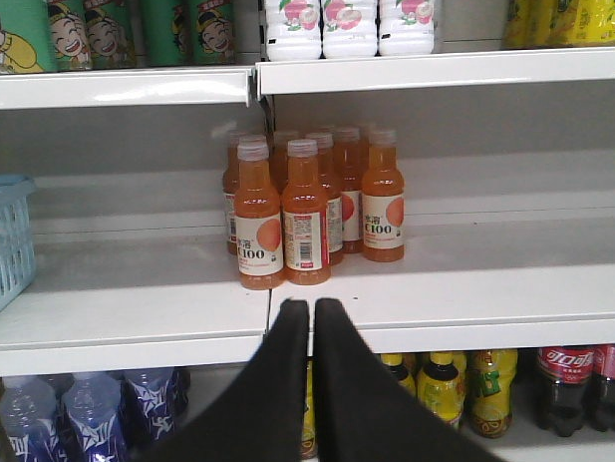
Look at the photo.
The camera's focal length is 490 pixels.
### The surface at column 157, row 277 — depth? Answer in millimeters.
Approximately 726 mm.

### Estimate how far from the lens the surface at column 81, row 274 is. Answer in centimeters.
Approximately 74.6 cm.

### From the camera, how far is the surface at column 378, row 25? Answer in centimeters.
Approximately 55.9 cm.

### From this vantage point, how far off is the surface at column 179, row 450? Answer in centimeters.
Approximately 6.1 cm.

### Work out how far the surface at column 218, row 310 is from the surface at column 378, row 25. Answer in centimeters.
Approximately 39.4 cm.

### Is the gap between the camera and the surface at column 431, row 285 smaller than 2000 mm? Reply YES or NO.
YES.

